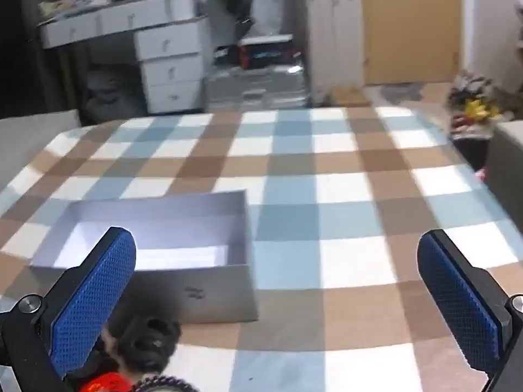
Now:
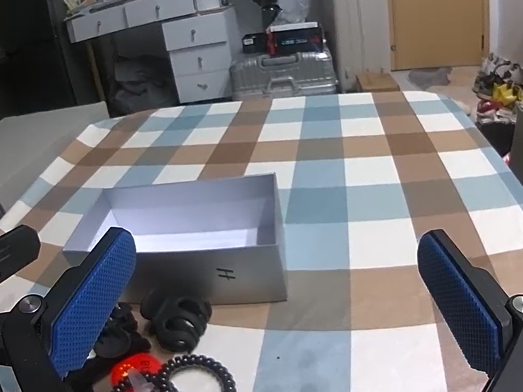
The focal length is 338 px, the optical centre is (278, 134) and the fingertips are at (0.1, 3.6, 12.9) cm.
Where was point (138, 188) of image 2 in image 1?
[106, 201]
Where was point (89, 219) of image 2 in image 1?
[56, 231]
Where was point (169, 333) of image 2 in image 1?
[138, 353]
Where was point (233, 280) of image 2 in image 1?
[202, 299]
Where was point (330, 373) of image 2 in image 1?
out of view
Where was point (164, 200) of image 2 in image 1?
[133, 215]
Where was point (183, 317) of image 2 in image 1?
[151, 337]
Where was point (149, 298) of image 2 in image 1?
[117, 317]
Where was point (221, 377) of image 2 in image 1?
out of view
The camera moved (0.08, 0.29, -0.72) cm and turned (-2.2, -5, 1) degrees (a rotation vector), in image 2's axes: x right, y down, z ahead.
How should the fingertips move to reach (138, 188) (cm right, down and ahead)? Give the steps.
Match in image 1: (106, 201)
Lens distortion: too large to triangulate
Depth ≈ 30.9 cm
Right of the camera ≈ -13.8 cm
Down from the camera ≈ 5.3 cm
From the fingertips = (right, down, depth) - fingertips = (-13.8, 5.3, 30.9) - (0.1, 3.6, 12.9) = (-13.9, 1.7, 18.0) cm
Between the fingers? no
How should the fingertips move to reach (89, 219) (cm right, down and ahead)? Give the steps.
Match in image 1: (56, 231)
Lens distortion: too large to triangulate
Depth ≈ 27.6 cm
Right of the camera ≈ -17.9 cm
Down from the camera ≈ 8.1 cm
From the fingertips = (right, down, depth) - fingertips = (-17.9, 8.1, 27.6) - (0.1, 3.6, 12.9) = (-18.0, 4.5, 14.7) cm
Between the fingers? no
